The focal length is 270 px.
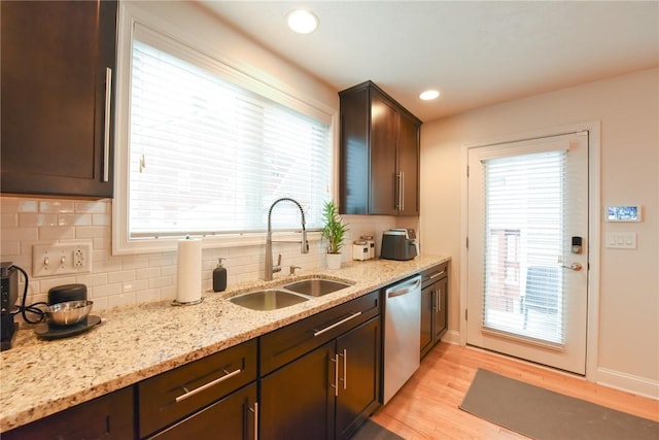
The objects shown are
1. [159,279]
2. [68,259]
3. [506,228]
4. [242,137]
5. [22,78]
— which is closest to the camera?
[22,78]

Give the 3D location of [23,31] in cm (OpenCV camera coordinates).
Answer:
(-90, -55, 78)

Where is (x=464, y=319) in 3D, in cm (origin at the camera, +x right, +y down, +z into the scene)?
(144, 106, 282)

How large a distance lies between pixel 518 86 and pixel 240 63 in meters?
2.30

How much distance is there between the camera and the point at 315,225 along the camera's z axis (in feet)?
7.59

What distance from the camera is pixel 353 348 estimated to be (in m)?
1.54

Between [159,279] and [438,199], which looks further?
[438,199]

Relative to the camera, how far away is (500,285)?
262 cm

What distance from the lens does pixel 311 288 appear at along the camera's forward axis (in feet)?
6.47

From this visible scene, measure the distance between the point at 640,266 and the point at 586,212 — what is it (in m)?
0.51

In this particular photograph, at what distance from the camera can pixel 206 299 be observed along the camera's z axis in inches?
54.9

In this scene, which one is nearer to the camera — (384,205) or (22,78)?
(22,78)

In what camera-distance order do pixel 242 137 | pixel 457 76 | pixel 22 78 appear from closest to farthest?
pixel 22 78
pixel 242 137
pixel 457 76

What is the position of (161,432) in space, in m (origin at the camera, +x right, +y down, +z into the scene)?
(-0.50, 0.63, 0.78)

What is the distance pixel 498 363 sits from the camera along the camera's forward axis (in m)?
2.50

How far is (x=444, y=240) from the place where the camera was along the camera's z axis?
300cm

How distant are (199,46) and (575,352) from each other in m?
3.63

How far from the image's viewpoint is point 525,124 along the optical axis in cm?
251

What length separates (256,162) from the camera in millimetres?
1874

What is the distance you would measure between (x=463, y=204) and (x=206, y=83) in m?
2.58

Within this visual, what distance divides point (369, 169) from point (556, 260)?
1846 millimetres

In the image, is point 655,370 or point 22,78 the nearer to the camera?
point 22,78

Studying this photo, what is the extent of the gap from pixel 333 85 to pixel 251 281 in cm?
179
